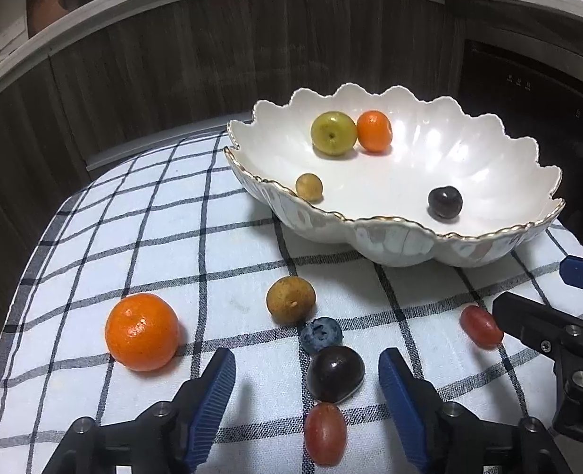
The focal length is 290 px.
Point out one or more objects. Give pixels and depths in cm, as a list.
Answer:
- tan berry [308, 187]: 22.7 cm
- brown fruit [290, 299]: 14.9 cm
- dark cherry [445, 202]: 19.8 cm
- blueberry [321, 335]: 13.8 cm
- dark grape [335, 373]: 11.4 cm
- green fruit [334, 133]: 27.4 cm

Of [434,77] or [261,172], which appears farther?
[434,77]

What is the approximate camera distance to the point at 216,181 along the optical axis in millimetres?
288

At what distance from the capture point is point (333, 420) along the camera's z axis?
4.08 inches

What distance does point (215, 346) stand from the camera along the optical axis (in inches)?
5.96

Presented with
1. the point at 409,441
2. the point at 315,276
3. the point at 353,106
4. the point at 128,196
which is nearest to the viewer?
the point at 409,441

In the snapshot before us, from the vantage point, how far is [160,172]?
0.321 meters

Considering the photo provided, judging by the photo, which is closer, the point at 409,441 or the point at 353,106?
the point at 409,441

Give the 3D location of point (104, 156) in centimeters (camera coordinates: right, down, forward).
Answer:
(-47.1, -21.9, 60.5)

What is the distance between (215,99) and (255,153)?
1.491 feet

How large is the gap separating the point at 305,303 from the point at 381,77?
2.205ft

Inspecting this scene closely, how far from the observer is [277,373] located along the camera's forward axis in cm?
13.7

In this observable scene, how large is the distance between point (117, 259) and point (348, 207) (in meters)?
0.196

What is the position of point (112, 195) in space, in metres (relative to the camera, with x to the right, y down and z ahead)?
(-0.212, -0.057, 0.296)

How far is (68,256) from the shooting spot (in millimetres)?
222

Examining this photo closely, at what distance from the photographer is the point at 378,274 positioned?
18.3 cm

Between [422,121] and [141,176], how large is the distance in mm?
343

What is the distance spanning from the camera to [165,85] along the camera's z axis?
1.779 feet
